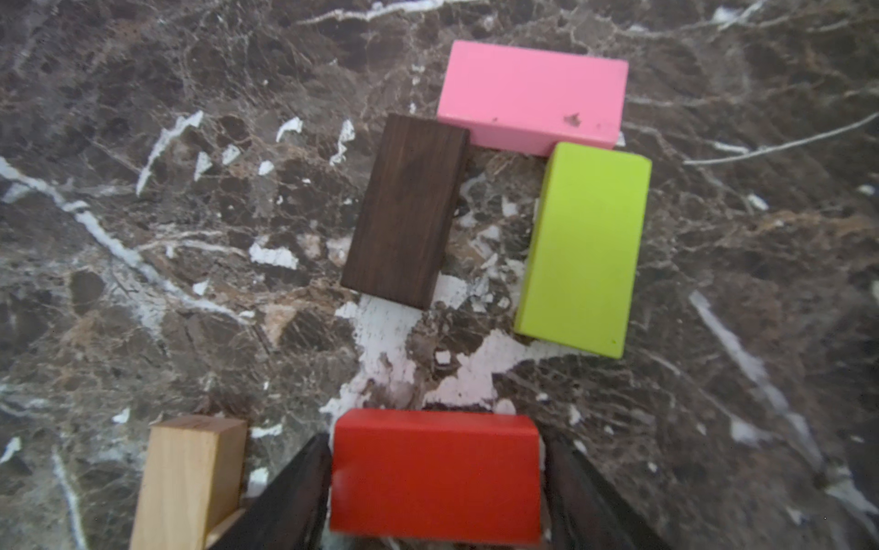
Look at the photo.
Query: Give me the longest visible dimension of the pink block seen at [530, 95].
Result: about 6.0 cm
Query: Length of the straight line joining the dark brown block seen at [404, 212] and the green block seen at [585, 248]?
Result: about 5.8 cm
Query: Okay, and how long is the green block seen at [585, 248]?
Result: about 6.0 cm
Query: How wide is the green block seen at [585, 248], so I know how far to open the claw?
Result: about 3.2 cm
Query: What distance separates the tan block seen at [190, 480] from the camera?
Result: about 9.7 cm
